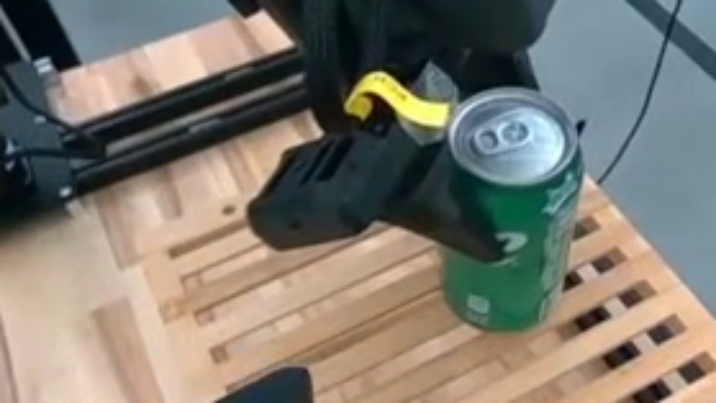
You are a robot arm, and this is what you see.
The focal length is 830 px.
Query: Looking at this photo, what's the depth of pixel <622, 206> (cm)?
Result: It's 174.9 centimeters away.
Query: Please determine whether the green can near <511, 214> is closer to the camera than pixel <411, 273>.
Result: Yes.
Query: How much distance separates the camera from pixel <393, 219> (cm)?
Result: It's 32.0 centimeters away.
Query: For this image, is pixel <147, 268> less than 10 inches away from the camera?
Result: No.
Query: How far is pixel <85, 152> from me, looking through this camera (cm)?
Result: 81.4 centimeters from the camera.
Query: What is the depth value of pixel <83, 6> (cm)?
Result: It's 257.2 centimeters away.
